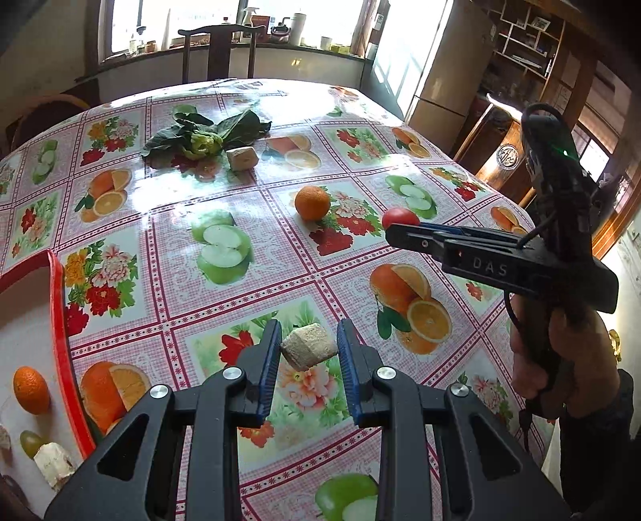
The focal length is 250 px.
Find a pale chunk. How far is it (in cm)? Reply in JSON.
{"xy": [308, 346], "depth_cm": 10.6}
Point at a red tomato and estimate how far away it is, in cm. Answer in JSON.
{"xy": [395, 216], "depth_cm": 19.3}
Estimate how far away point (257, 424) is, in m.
0.07
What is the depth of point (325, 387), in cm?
14.8
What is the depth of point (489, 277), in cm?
10.1
